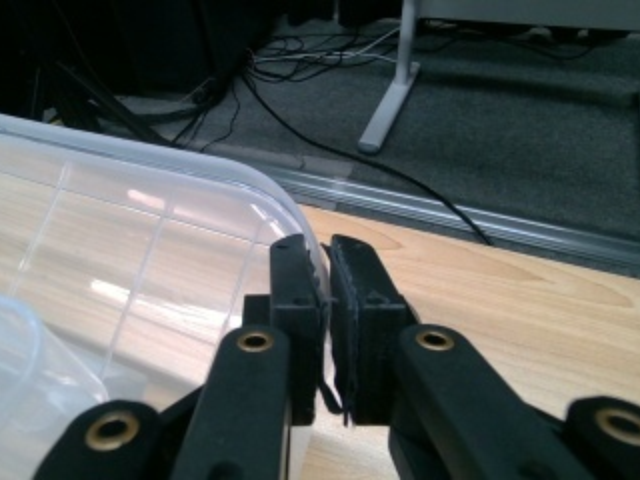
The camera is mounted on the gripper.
Q1. What is the true 3D distance from the point at 589,139 to the point at 339,21? I need it in metres. Format: JSON
A1. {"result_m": 1.10}

Q2. Please tell me the depth of the point at 209,149 as seen from the camera. I need it in metres. Format: JSON
A2. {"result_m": 1.44}

Q3. At what distance from the camera does the point at 513,311 appear? I need it in metres. Format: JSON
A3. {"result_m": 0.29}

Q4. Is the point at 459,97 more in the foreground than the point at 555,277? Format: JSON
A4. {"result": false}

Q5. From the camera, how far is the point at 589,139? I need it in metres. Format: JSON
A5. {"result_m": 1.35}

Q6. Estimate the distance between the camera and the point at 203,33. I need it in metres. Format: JSON
A6. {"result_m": 1.36}

Q7. Tell me the distance from the camera to the point at 339,21. I need it in metres. Format: JSON
A7. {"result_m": 1.89}

